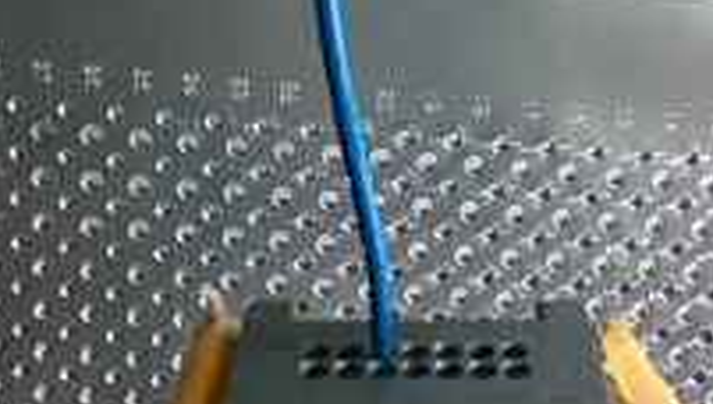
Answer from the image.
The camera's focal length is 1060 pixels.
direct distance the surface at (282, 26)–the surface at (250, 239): 92 millimeters
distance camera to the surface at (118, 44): 435 millimeters
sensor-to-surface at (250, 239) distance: 458 millimeters
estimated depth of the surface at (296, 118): 442 millimeters
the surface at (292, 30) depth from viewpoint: 431 millimeters
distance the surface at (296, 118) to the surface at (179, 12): 63 millimeters
